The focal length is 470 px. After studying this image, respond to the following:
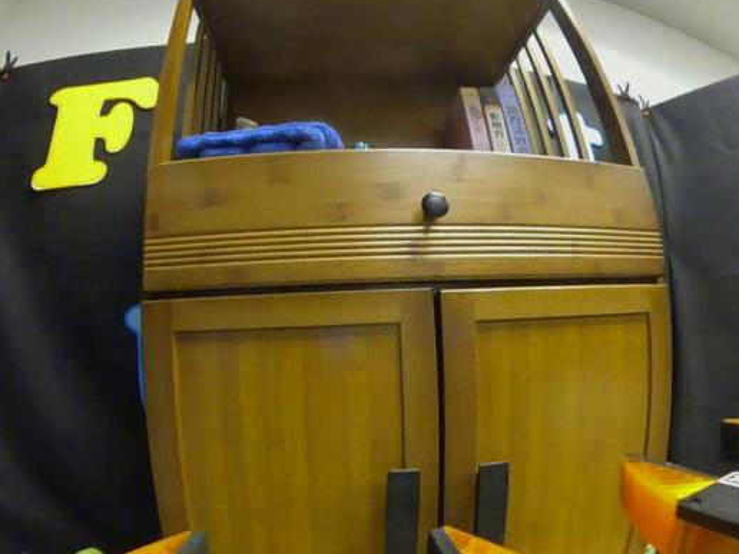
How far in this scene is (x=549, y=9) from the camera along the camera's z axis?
25.48 inches

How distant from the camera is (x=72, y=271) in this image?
0.736m

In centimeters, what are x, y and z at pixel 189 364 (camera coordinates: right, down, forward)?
(-16.4, 9.0, 38.9)

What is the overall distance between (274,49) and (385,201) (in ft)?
1.918

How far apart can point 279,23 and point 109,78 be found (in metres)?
0.441

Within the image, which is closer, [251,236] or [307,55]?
[251,236]

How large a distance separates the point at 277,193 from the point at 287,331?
0.492 ft

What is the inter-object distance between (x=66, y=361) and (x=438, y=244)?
2.325 feet

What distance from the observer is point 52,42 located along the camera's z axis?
87.4 cm

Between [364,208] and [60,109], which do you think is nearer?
[364,208]

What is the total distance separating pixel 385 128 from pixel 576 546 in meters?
0.872

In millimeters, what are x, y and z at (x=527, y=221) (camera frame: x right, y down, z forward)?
(163, -67, 449)

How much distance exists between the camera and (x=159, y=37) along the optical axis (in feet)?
3.005

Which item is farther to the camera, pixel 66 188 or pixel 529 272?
pixel 66 188

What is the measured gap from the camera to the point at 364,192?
17.19 inches

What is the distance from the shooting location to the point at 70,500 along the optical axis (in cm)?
64.5

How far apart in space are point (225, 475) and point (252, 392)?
9.6 centimetres

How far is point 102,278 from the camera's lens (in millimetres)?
746

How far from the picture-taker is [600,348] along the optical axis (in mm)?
430

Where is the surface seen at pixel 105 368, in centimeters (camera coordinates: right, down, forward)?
(-47.7, 18.2, 71.6)

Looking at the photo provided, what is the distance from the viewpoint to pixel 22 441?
0.639 metres
